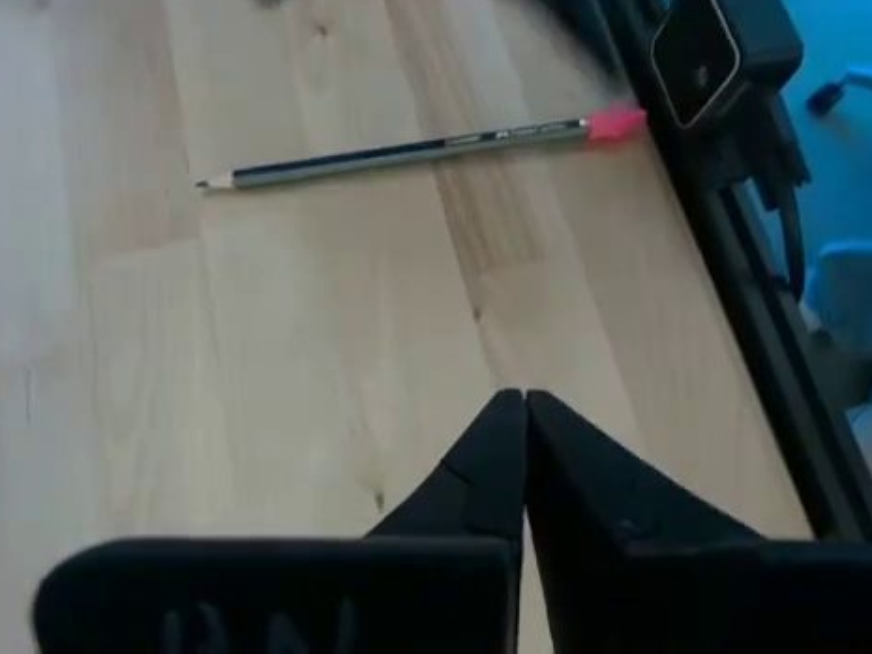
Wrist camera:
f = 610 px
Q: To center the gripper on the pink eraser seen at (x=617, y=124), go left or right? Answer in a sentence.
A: For alignment with the pink eraser seen at (x=617, y=124), the direction of travel is right.
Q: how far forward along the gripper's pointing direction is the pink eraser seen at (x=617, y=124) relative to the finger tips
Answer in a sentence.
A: In the pointing direction, the distance still to close between the jaws and the pink eraser seen at (x=617, y=124) is 18 cm.
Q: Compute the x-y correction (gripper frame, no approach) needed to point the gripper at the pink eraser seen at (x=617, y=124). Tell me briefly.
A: It's 5 cm right and 5 cm up.
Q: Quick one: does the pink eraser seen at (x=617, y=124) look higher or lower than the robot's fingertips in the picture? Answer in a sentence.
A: In the picture, the pink eraser seen at (x=617, y=124) appears higher than the robot's fingertips.
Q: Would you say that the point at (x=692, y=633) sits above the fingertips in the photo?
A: No.
